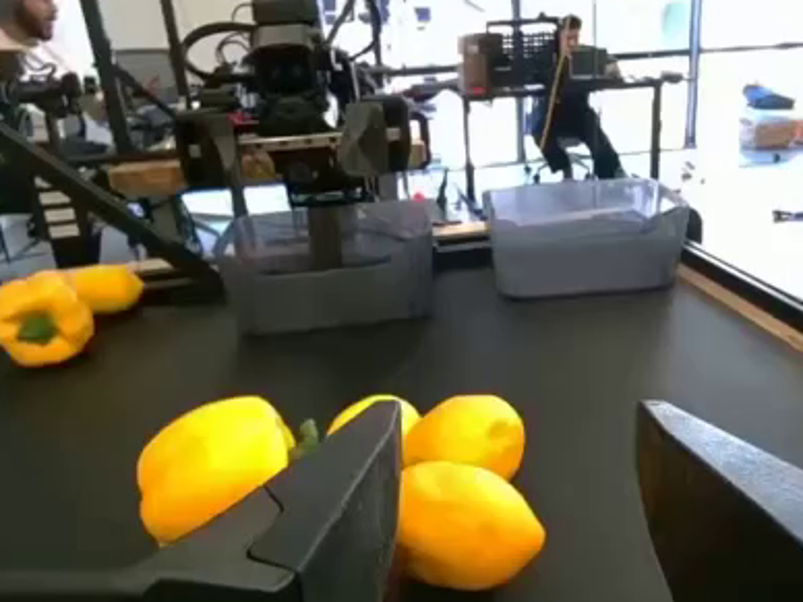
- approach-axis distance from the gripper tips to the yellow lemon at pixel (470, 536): 0.147m.
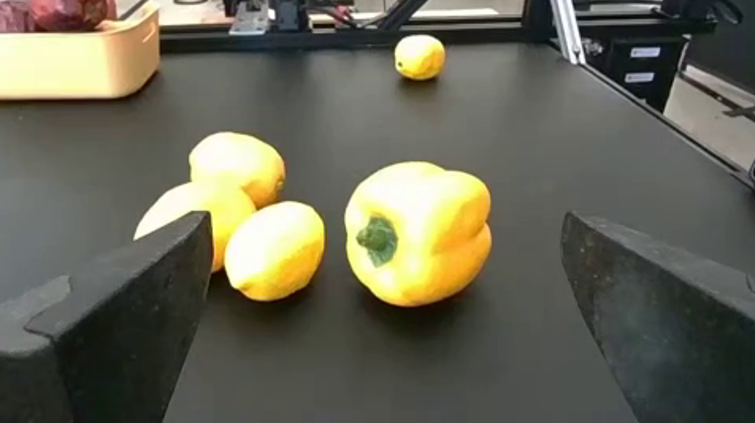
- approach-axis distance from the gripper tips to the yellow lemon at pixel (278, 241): 0.156m.
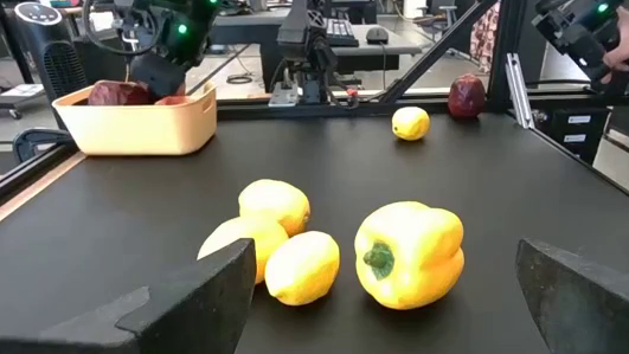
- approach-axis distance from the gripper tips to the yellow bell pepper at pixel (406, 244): 0.149m.
